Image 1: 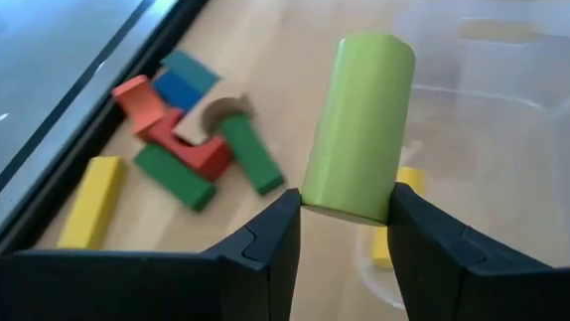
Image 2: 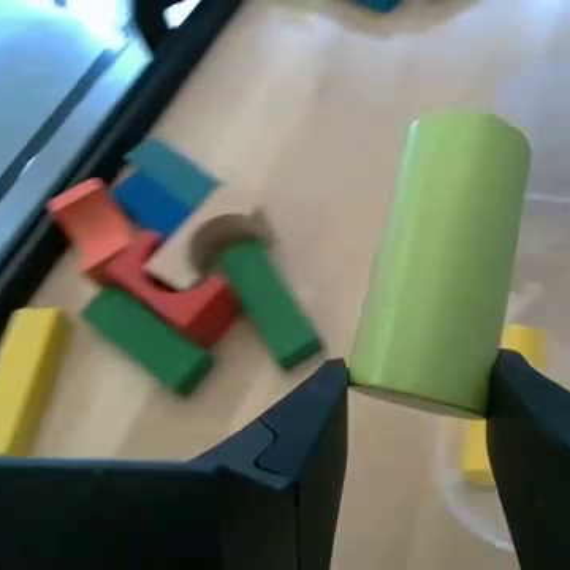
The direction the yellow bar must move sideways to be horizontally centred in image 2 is right.
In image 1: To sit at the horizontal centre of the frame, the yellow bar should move right.
